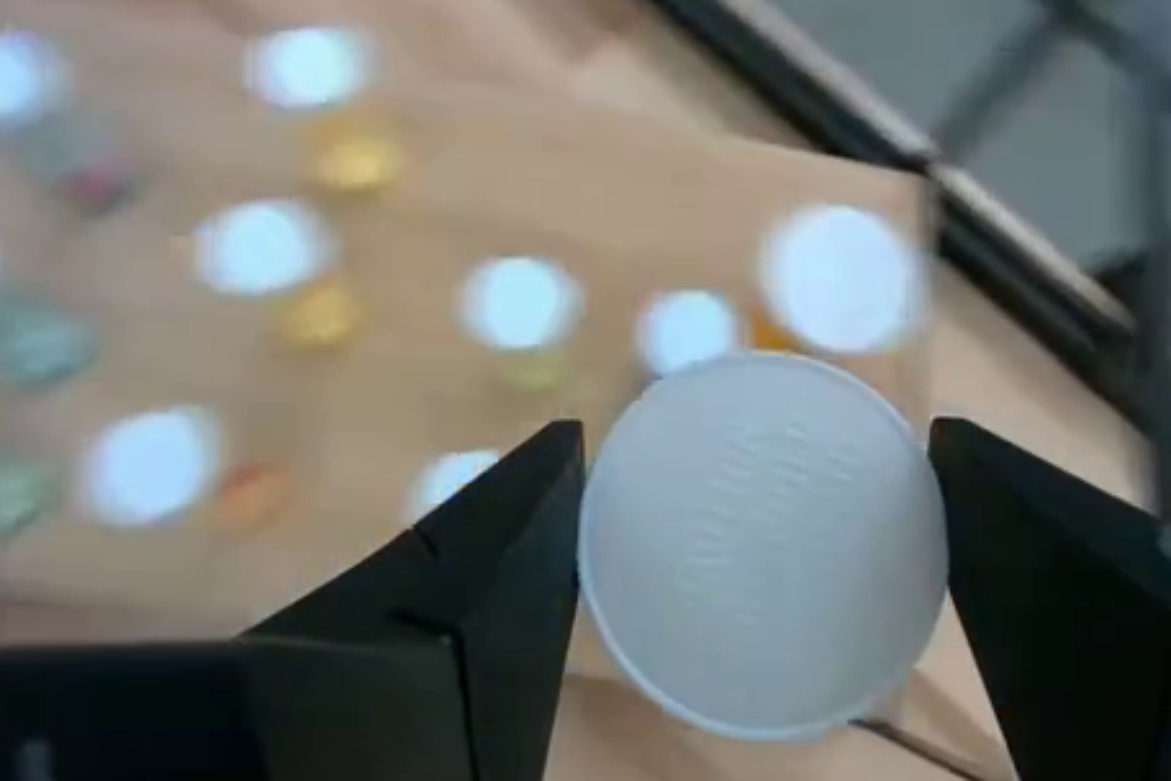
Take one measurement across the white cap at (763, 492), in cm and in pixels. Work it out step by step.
True size ≈ 4.3 cm
Edges: (763, 353), (763, 738)
Size in pixels = 738 − 353 = 385 px
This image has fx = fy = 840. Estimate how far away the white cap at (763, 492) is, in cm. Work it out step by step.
Depth = focal length × true size / size in pixels = 840 × 4.3 / 385 = 9.4 cm
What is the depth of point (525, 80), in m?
0.363
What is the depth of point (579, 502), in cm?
9.4
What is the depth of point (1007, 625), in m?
0.088
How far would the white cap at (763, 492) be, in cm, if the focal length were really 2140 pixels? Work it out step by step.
Depth = focal length × true size / size in pixels = 2140 × 4.3 / 385 = 23.9 cm
